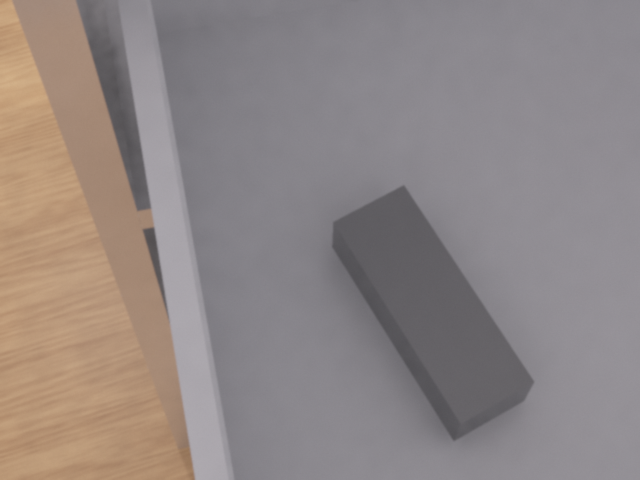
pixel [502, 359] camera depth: 42.7 centimetres
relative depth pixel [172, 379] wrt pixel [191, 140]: 17.5 centimetres
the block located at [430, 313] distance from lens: 43.3 centimetres
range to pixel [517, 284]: 46.1 centimetres
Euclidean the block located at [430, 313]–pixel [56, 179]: 47.1 centimetres
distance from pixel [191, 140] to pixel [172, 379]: 20.7 centimetres
